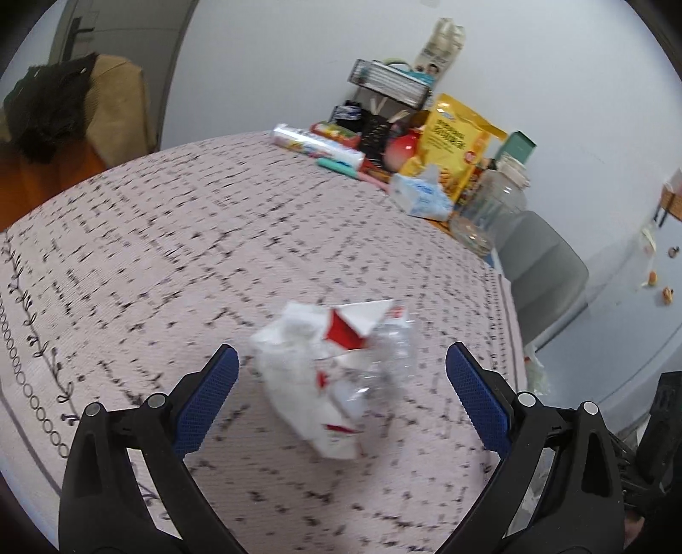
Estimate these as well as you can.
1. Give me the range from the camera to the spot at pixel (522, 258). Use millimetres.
749
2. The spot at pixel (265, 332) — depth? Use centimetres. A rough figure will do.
19
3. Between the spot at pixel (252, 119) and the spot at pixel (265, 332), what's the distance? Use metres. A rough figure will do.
1.21
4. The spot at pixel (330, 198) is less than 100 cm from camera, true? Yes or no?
yes
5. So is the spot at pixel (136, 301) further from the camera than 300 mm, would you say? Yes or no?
no
